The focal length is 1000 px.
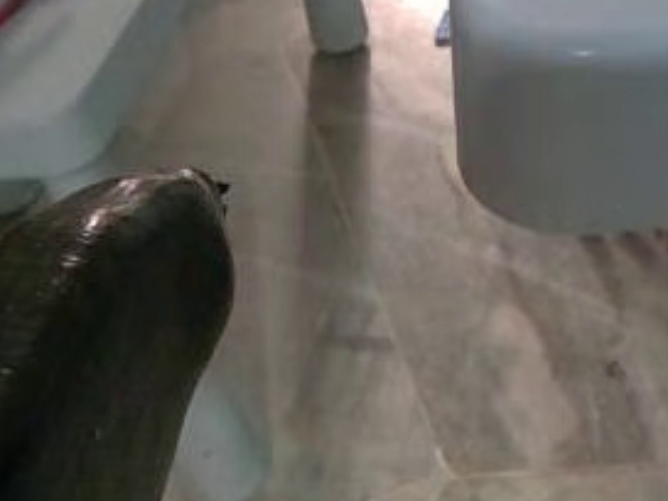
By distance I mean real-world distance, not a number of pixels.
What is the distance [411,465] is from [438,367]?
105 millimetres

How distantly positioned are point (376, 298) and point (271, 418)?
16.3 centimetres

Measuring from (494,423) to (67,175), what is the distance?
0.467 meters

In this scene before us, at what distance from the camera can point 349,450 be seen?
935 mm

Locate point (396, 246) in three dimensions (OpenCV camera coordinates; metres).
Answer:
(0.070, -0.004, 1.083)

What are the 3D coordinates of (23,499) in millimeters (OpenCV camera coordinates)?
(-19, 15, 67)

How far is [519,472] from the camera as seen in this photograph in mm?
889

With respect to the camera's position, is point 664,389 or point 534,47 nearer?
point 534,47

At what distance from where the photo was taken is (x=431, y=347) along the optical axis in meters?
0.991

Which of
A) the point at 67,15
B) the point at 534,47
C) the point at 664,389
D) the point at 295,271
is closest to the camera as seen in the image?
the point at 534,47

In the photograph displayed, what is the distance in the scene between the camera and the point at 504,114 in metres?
0.169

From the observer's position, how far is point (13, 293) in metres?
0.075

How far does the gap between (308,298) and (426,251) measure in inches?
5.19

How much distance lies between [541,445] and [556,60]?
78.4 cm

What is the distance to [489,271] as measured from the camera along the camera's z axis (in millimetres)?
1038

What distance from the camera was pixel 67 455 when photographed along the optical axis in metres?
0.071

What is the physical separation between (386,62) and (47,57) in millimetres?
692

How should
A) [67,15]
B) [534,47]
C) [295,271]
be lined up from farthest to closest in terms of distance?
[295,271], [67,15], [534,47]

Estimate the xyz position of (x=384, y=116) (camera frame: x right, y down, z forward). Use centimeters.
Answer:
(6.4, -16.2, 122.1)

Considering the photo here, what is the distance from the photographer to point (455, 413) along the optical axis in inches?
36.89

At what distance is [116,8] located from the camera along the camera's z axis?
0.680 metres

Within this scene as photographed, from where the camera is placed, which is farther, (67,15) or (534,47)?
(67,15)
